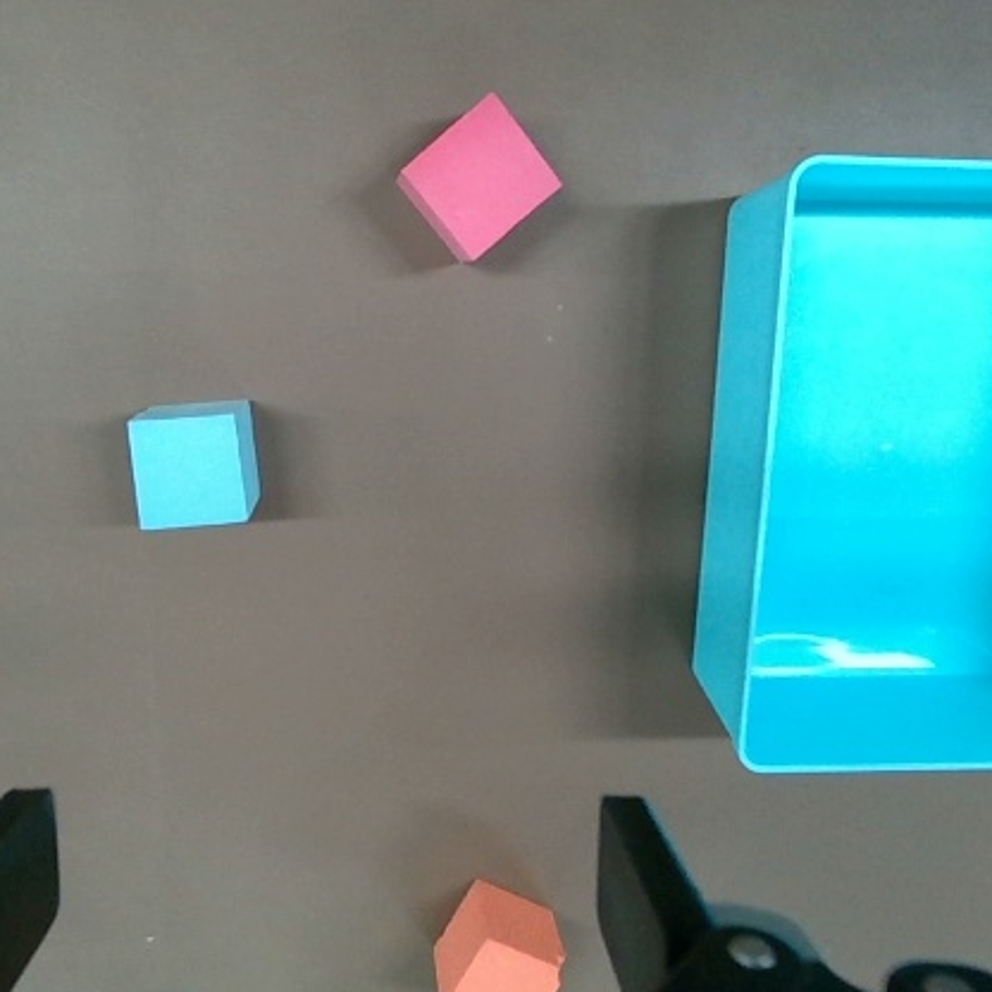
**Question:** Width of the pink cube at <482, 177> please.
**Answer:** 64 millimeters

